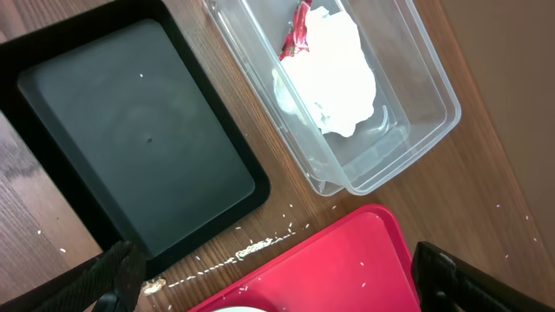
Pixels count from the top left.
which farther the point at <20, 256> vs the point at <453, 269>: The point at <20, 256>.
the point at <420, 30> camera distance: 0.33 m.
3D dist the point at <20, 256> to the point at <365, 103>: 0.44 m.
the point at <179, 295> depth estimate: 0.34 m.
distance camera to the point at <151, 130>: 0.33 m.
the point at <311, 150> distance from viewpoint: 0.36 m.
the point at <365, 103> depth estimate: 0.37 m.
